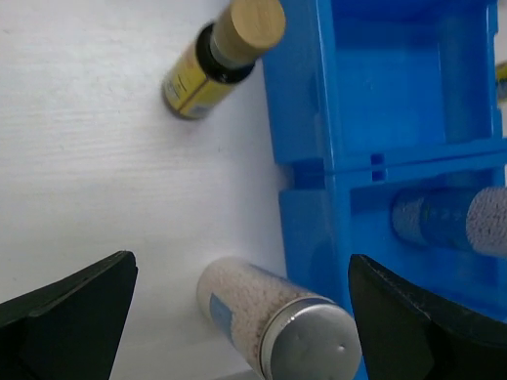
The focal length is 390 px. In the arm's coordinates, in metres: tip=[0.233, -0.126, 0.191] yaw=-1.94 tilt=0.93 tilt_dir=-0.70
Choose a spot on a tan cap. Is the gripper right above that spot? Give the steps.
Tan cap: pixel (250, 21)
Going straight down, the gripper lands at: (160, 234)
Error right in the image ~ 0.014 m
Error up in the image ~ 0.106 m
Image right, in the arm's axes = (cos(yaw), sin(yaw)) = (cos(-1.94), sin(-1.94)) = (-0.361, -0.933)
Image up, in the arm's axes = (-sin(yaw), cos(yaw)) = (0.933, -0.361)
Move = error right * image right + error up * image up = 0.014 * (-0.361, -0.933) + 0.106 * (0.933, -0.361) = (0.094, -0.051) m
Goal = tip + move = (0.233, -0.126) + (0.094, -0.051) = (0.327, -0.177) m
Length of the move = sqrt(0.094**2 + (-0.051)**2) = 0.107 m
Lined up (within 0.02 m)? 0.107 >= 0.02, so no
